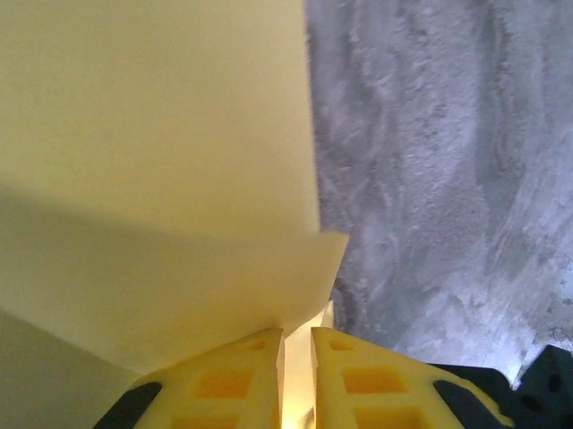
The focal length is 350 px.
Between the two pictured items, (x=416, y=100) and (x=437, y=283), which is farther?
(x=437, y=283)

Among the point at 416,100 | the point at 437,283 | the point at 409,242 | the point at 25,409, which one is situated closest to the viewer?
the point at 25,409

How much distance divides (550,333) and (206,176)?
70.1 centimetres

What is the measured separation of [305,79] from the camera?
78 mm

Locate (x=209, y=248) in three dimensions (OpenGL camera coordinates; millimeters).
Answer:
(-17, -7, -76)

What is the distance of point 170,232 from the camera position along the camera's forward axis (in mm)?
69

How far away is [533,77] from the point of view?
0.549 ft

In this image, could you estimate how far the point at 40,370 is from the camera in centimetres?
6.1

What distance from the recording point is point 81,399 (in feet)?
0.22

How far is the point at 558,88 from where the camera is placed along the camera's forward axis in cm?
19.8

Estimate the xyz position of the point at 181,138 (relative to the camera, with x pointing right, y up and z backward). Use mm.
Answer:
(-20, 14, -64)

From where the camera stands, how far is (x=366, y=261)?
12.3 centimetres

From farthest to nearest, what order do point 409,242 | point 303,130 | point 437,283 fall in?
point 437,283 → point 409,242 → point 303,130

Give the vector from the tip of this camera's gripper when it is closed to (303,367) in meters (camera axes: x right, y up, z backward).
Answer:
(0.003, -0.015, -0.021)

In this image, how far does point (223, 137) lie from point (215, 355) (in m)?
0.04

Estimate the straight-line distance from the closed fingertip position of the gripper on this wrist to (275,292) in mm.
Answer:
15

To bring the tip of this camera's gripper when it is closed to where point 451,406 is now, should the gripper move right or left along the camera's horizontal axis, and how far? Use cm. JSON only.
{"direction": "right", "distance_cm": 2.4}

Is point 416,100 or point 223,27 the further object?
point 416,100

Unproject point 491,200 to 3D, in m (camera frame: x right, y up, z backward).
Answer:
(0.108, 0.008, -0.188)

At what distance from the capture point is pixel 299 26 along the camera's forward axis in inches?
2.85

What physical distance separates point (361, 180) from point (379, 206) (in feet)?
0.05

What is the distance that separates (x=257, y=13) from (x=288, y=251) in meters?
0.06

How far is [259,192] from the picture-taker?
0.08m

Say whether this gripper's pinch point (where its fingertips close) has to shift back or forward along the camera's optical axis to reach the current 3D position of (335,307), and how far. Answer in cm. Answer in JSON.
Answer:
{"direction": "forward", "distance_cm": 2.7}

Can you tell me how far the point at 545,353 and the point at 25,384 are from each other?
0.17m

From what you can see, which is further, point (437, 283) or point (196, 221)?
point (437, 283)

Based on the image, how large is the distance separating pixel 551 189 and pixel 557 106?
0.09m
